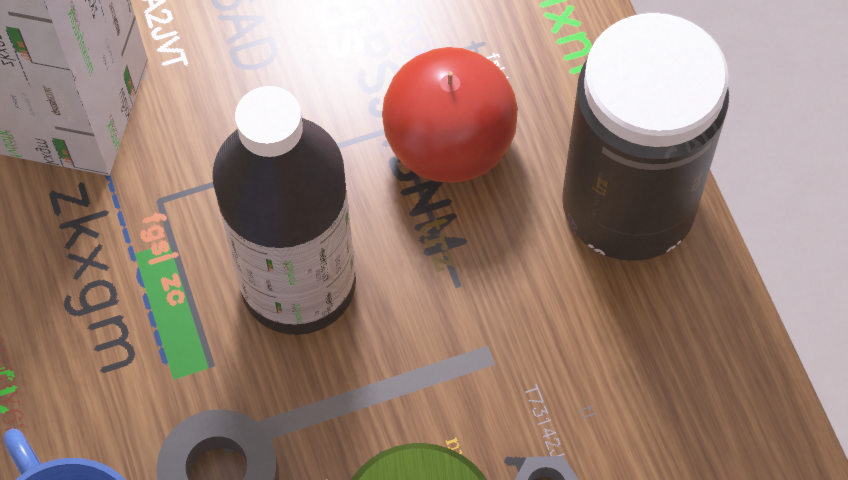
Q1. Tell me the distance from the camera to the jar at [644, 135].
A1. 0.846 m

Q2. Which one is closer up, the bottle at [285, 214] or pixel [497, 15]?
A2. The bottle at [285, 214]

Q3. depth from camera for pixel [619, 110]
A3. 0.849 m

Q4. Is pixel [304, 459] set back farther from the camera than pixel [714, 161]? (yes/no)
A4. No

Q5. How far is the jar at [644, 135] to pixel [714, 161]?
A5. 1.240 m

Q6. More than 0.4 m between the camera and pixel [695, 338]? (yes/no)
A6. Yes

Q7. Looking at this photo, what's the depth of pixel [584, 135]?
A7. 0.881 m

